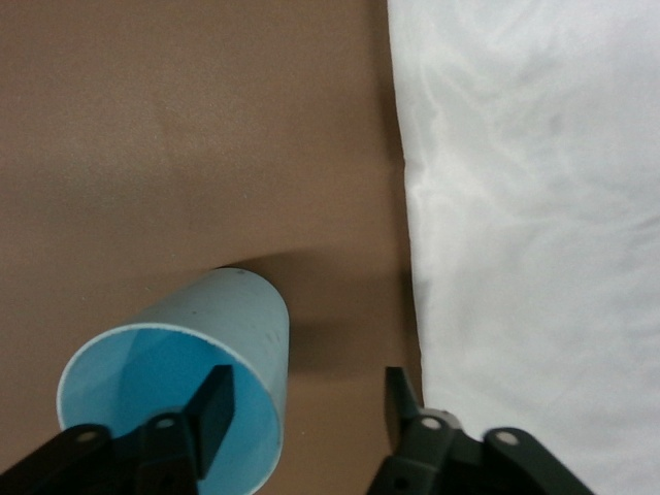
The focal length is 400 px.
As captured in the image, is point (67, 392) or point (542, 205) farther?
point (542, 205)

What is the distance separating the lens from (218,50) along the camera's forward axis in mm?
173

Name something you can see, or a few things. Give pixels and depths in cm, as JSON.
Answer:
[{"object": "blue cup", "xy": [197, 355], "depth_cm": 20.9}]

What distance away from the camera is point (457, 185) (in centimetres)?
17.7

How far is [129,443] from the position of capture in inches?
4.40

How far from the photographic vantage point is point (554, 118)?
6.59 inches

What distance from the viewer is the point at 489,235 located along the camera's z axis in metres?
0.18

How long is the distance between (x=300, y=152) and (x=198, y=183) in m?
0.05

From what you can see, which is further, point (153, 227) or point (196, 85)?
point (153, 227)

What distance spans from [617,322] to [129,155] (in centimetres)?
24.9

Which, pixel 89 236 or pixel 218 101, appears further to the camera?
pixel 89 236

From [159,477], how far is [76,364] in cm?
6.4

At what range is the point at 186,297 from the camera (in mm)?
149

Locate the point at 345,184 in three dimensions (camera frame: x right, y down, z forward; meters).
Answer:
(0.006, -0.032, 0.188)

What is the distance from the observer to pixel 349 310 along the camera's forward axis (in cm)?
20.7

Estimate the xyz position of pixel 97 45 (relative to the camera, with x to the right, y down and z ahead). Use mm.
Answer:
(-104, -91, 175)

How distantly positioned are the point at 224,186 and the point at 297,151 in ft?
0.13

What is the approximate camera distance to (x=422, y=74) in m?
0.16
